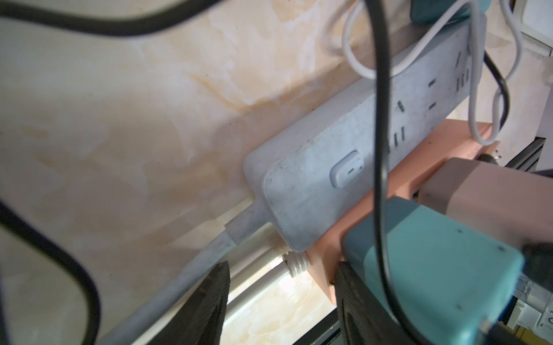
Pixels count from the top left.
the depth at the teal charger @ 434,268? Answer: 6.8 centimeters
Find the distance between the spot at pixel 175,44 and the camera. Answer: 6.2 centimeters
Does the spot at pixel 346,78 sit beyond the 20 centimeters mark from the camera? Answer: No
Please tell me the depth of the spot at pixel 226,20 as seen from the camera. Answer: 6.7 centimeters
